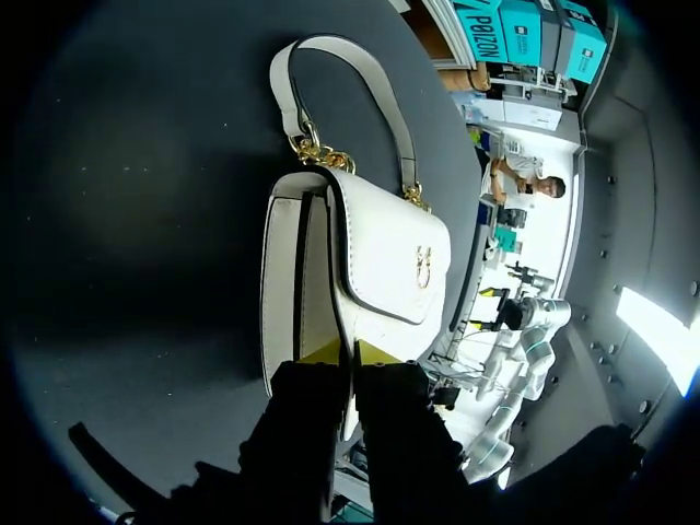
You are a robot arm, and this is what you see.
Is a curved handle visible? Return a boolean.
True
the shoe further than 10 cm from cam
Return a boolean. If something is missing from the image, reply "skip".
skip
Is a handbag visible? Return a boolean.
True
